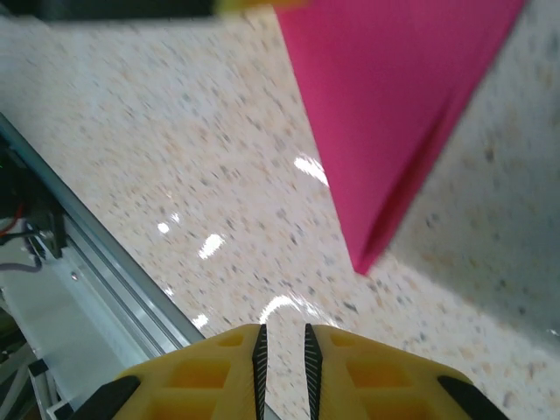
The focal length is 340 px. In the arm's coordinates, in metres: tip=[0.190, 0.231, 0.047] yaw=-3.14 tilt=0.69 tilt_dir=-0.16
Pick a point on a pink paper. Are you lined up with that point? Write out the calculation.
Pink paper: at (389, 70)
Where the gripper would land if it went straight down: (359, 276)
Error right in the picture ~ 0.005 m
Error up in the picture ~ 0.069 m
Picture right, in the arm's axes = (cos(yaw), sin(yaw)) = (cos(-3.14), sin(-3.14)) = (-1.000, -0.002)
Picture up, in the arm's axes = (-sin(yaw), cos(yaw)) = (0.002, -1.000)
Move = error right * picture right + error up * picture up = 0.005 * (-1.000, -0.002) + 0.069 * (0.002, -1.000) = (-0.005, -0.069) m
Goal = tip + move = (0.190, 0.231) + (-0.005, -0.069) = (0.185, 0.162) m
Distance to move = sqrt((-0.005)**2 + (-0.069)**2) = 0.069 m
Lined up (within 0.02 m)? 0.069 >= 0.02, so no
